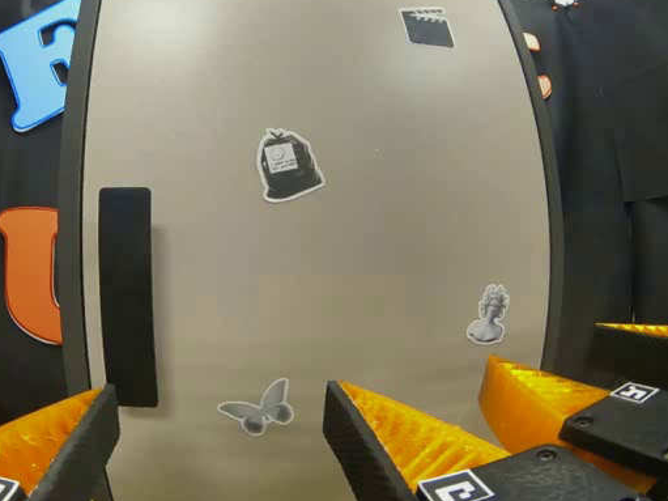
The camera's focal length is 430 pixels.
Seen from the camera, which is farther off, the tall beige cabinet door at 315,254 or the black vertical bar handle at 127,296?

the tall beige cabinet door

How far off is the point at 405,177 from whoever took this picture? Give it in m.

0.283 m

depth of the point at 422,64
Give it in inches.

11.5 in

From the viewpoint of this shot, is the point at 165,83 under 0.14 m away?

no

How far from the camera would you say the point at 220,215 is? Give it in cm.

24.6 cm

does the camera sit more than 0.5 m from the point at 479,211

no

